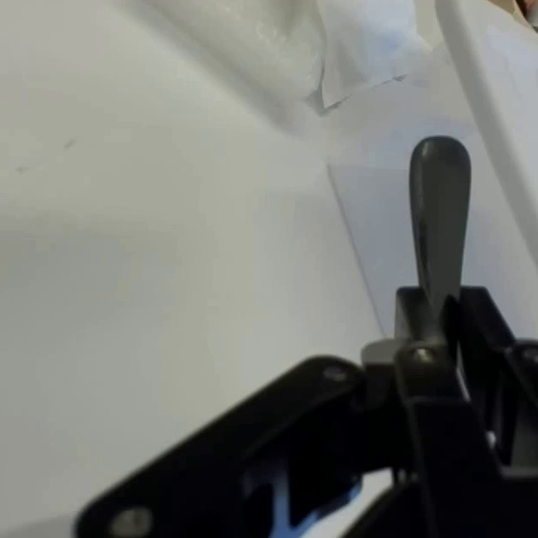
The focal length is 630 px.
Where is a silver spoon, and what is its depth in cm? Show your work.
Position in the image: (442, 191)
Endpoints: (413, 228), (466, 228)
Apparent span = 466 − 413 = 53 px
Physical span ≈ 1.5 cm
Distance = focal length × physical span / apparent span = 630 × 1.5 / 53 = 17.8 cm
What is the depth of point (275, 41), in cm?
36.0
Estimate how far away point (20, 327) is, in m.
0.220
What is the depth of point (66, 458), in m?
0.215
